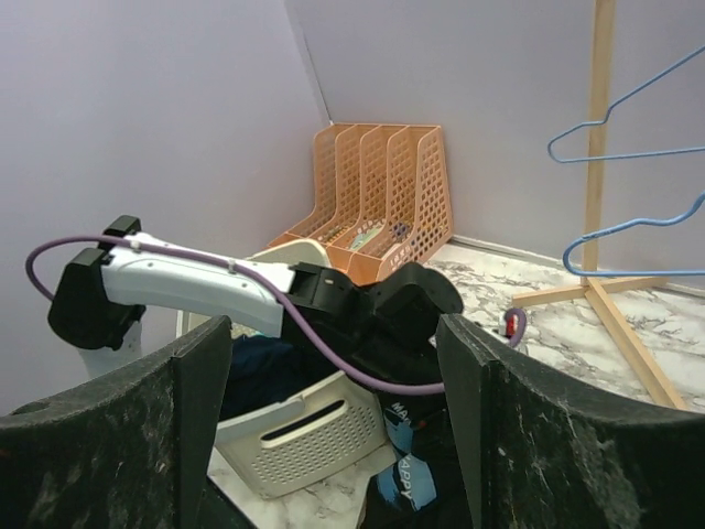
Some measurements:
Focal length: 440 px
At what distance from the camera does point (671, 94) appear (centimetres)?
From the viewpoint of this photo, point (671, 94) is 63.7 centimetres away.
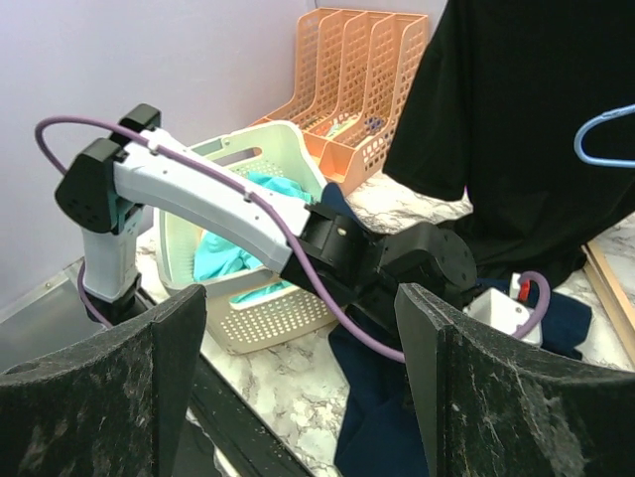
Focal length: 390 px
At what distance from the camera does point (19, 104) appear (centimetres)?
From the viewpoint of this photo, point (19, 104) is 67.7 centimetres away.
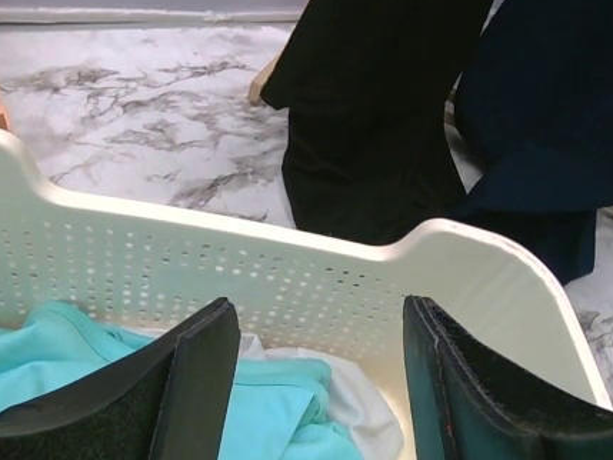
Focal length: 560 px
At what distance from the camera does point (483, 276) appear (centimetres)?
From the viewpoint of this photo, point (483, 276) is 31.9 centimetres away.
